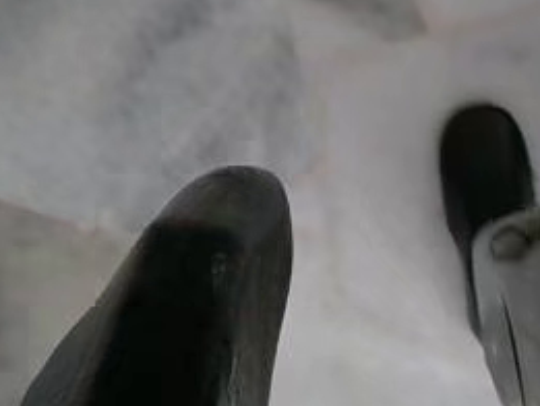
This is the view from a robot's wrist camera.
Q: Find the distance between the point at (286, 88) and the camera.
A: about 26.5 inches
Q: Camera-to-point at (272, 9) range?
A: about 26.2 inches
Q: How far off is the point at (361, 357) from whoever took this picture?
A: about 27.6 inches
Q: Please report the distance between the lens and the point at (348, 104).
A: about 26.3 inches
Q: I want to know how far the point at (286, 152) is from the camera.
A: about 26.9 inches
